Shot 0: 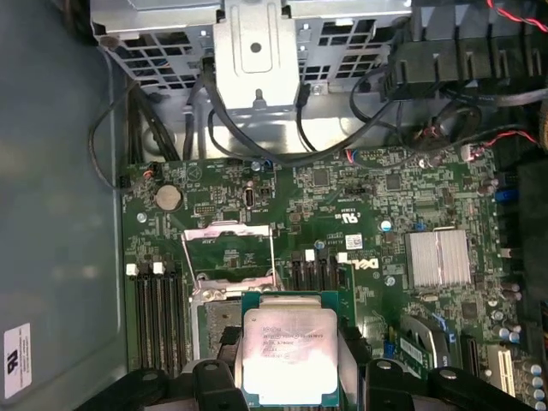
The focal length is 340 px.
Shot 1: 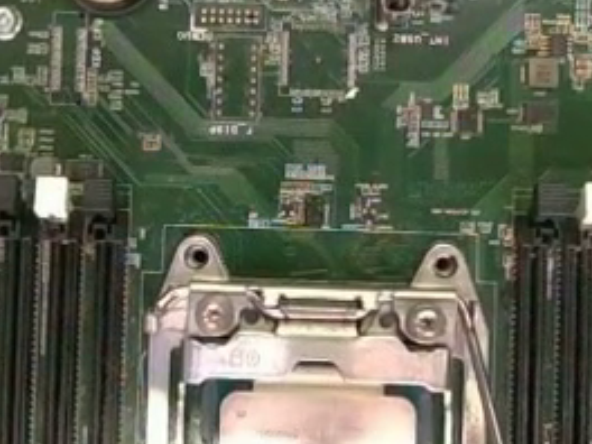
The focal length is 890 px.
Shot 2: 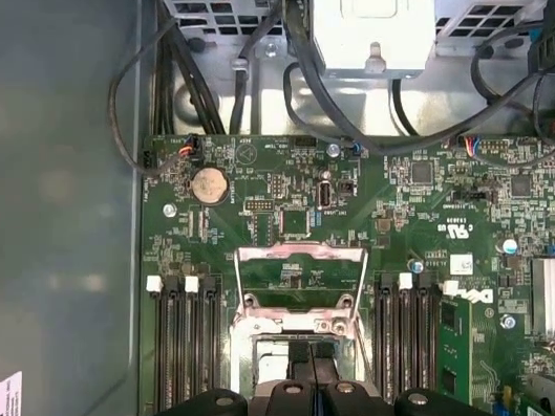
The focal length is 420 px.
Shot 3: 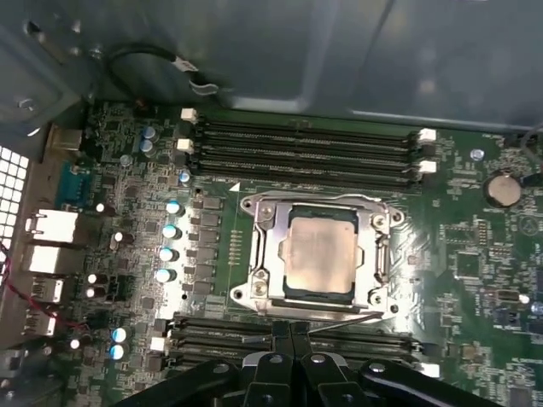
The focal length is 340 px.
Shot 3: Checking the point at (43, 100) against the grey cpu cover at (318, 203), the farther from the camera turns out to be the grey cpu cover at (318, 203).
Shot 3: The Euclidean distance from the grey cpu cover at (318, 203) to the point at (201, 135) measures 84 mm.
